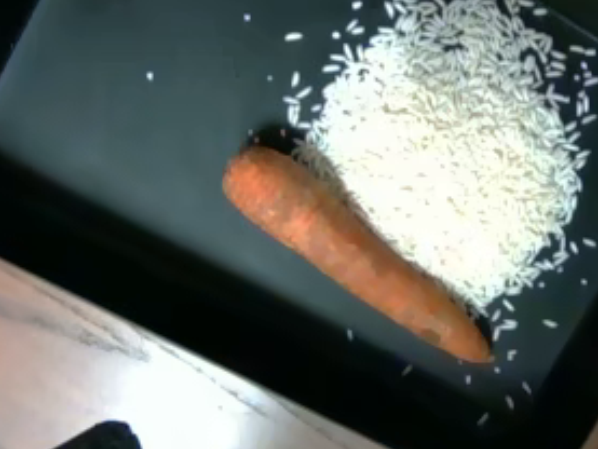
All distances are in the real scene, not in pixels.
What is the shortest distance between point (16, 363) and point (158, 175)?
0.316 ft

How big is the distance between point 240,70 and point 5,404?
6.53 inches

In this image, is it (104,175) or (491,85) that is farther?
(104,175)

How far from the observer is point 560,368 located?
285 millimetres

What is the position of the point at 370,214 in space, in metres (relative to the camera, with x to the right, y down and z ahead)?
(0.029, -0.004, 0.281)

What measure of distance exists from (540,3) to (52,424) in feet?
0.858

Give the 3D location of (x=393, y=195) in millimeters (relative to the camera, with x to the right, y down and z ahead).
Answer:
(38, -12, 279)

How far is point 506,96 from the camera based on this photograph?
0.888ft

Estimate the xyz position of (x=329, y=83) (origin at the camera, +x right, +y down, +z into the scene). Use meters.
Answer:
(0.012, -0.055, 0.277)

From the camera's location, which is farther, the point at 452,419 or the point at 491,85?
the point at 452,419

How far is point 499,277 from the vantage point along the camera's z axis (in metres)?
0.282

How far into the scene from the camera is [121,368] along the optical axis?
0.308 metres

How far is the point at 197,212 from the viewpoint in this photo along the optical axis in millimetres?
292

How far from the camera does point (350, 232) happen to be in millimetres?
267

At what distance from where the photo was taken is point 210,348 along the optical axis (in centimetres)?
27.2

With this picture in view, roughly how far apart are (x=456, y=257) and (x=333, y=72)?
8.9 cm

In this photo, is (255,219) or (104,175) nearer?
(255,219)

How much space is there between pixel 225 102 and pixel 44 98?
0.221ft

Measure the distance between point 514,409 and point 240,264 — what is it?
131 millimetres

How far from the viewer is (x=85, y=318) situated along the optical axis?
0.305 metres

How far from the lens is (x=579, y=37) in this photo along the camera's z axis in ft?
0.867
